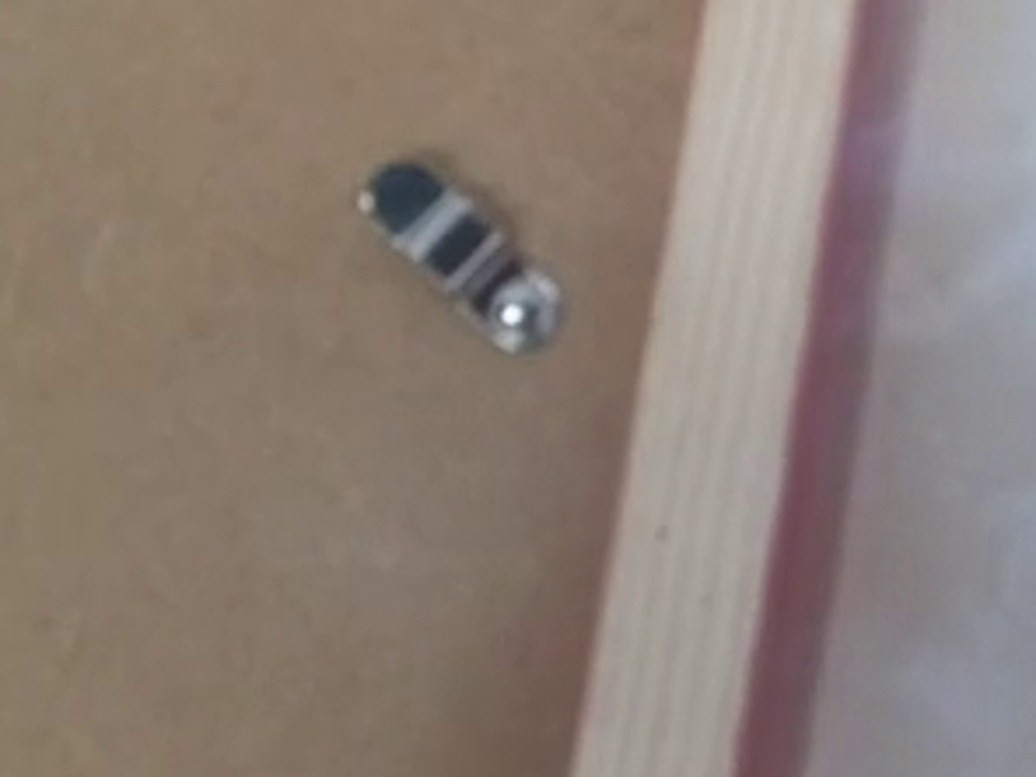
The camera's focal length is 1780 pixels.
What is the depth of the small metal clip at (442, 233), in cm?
17.9
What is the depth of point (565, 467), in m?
0.170
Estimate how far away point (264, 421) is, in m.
0.174
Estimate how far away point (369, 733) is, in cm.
16.8
